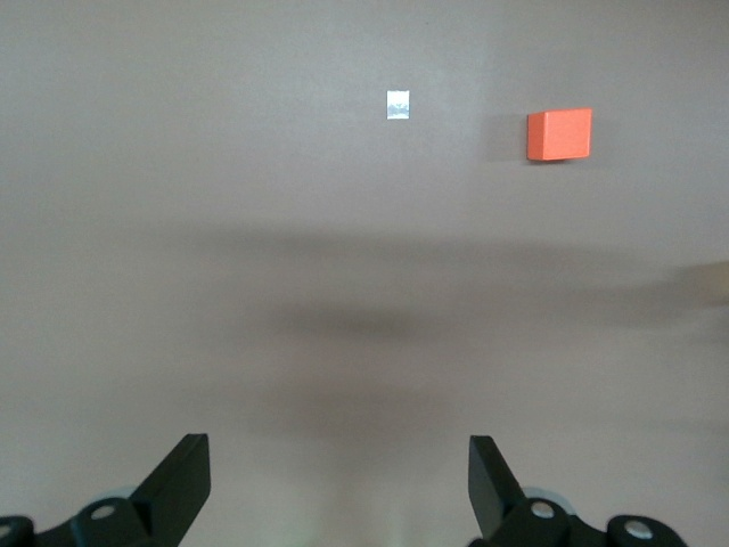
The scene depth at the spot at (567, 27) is 462 millimeters.
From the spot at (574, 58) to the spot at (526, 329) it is 315 millimeters.
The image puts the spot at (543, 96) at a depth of 481 millimeters.
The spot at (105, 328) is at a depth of 548 millimeters.
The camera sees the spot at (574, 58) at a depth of 471 millimeters.
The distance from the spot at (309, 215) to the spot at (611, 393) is 457 millimeters.
